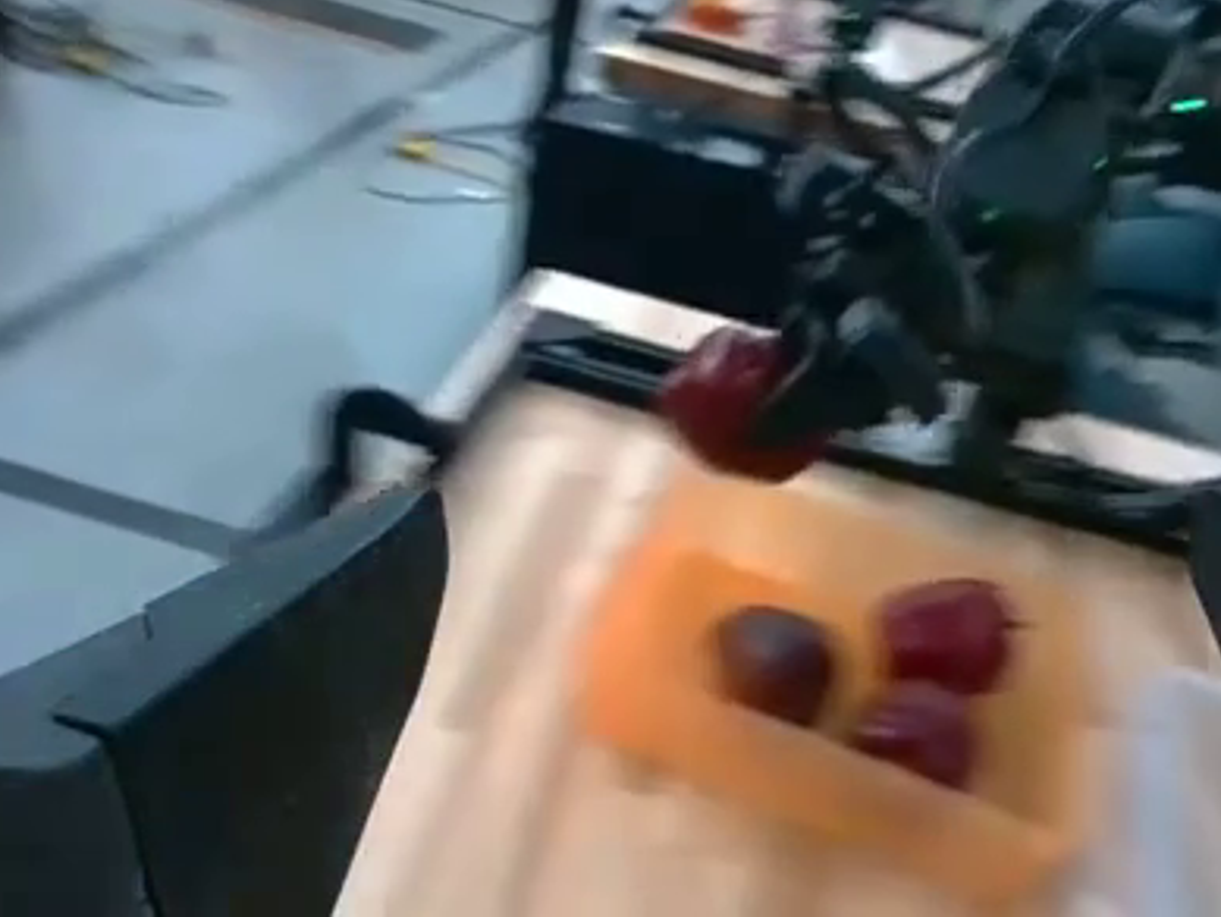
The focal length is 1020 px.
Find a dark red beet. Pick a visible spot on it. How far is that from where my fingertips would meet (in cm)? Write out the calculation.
Where the fingertips would meet: pixel (832, 539), depth: about 11.0 cm
Dark red beet: pixel (914, 730), depth: about 49.2 cm
Forward = object depth - fingertip depth = 49.2 - 11.0 = 38.2 cm
Right of the fingertips: about 7.6 cm
Down from the fingertips: about 16.0 cm
Straight-line distance = sqrt(forward^2 + right^2 + down^2) = sqrt(38.2^2 + 7.6^2 + 16.0^2) = 42.1 cm
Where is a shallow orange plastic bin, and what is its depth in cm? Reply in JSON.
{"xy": [748, 544], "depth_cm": 67.4}
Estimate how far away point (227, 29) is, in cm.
389.0
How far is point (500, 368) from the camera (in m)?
0.766
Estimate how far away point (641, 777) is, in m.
0.508
